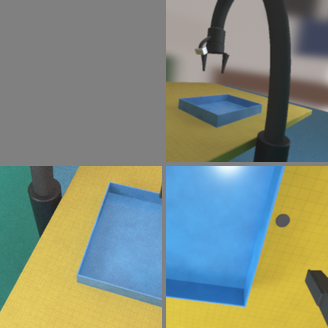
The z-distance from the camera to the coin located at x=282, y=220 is nine inches.
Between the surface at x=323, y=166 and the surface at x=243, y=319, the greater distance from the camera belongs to the surface at x=243, y=319.
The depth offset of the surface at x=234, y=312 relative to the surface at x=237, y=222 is four inches.
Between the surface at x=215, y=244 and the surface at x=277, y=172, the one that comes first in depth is the surface at x=277, y=172.
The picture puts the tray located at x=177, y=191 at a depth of eight inches.
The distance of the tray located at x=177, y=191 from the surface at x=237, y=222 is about four inches.
